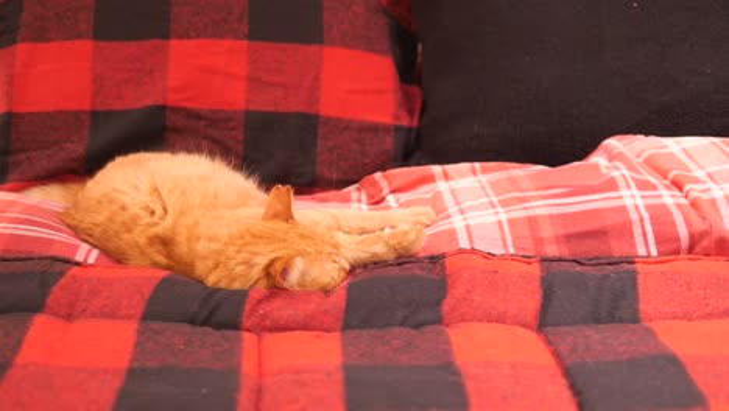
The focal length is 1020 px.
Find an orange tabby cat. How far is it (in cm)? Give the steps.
Position in the image: (225, 224)
Edge pixels: (28, 193), (415, 252)
Span in pixels = √((415 − 28)² + (252 − 193)²) = 391 px
Real span ≈ 42.0 cm
Depth = focal length × real span ÷ span in pixels = 1020 × 42.0 ÷ 391 = 109.6 cm
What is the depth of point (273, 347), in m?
0.917
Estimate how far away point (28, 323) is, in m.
0.929
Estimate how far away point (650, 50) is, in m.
1.162
